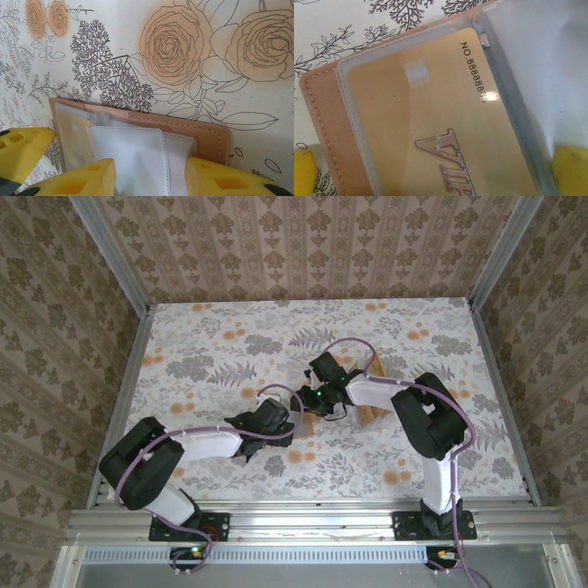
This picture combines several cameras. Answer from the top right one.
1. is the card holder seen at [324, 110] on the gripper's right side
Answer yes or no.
no
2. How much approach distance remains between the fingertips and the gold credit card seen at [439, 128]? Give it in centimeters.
0.7
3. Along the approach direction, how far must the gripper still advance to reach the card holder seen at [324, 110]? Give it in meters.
0.013
